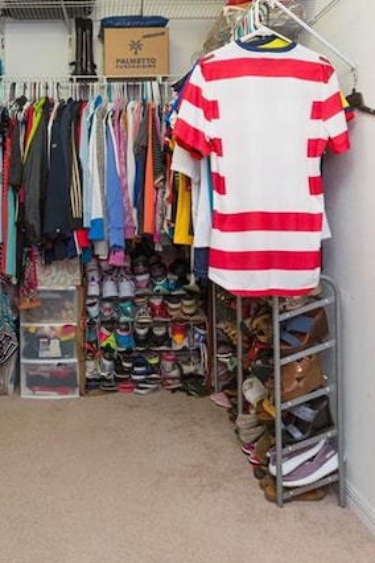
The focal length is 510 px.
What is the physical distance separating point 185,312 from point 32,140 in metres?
1.27

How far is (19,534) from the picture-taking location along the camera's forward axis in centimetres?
166

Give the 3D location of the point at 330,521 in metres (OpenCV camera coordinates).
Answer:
(0.43, 0.74, 1.89)

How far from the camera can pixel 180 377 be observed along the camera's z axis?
304cm

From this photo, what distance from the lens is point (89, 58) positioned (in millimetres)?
2758

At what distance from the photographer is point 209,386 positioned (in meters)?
3.01

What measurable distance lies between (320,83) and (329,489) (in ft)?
4.64

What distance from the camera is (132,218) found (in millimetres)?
2555

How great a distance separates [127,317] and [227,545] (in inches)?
54.2

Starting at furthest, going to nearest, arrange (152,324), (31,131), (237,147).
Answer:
(152,324), (31,131), (237,147)

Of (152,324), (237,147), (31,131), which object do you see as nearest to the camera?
(237,147)

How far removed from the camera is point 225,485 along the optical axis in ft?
6.71

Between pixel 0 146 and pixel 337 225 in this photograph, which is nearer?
pixel 337 225

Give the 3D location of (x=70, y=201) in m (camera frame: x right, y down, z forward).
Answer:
(-0.59, -0.40, 2.44)

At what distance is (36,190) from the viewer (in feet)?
7.92

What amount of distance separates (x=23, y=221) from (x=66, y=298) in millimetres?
523

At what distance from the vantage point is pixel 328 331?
1982mm

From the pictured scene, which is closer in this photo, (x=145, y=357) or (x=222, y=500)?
(x=222, y=500)

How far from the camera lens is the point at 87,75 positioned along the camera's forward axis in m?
2.74

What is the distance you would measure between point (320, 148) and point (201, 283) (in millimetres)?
1346

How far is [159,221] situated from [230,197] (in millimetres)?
878

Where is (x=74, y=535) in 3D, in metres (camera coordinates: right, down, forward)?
(-0.37, 0.77, 1.69)

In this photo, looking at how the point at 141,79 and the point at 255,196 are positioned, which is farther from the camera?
the point at 141,79
